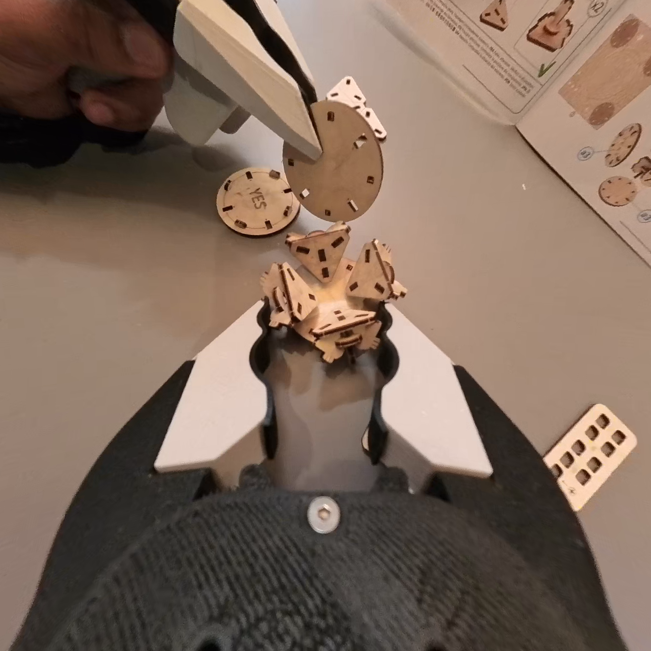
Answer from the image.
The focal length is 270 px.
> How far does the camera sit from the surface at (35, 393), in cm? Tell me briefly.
Looking through the camera, the surface at (35, 393) is about 14.0 cm away.
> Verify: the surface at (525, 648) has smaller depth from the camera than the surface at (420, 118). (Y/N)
Y.
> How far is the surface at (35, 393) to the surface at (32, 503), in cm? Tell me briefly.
Taking depth into account, the surface at (35, 393) and the surface at (32, 503) are 5.1 cm apart.
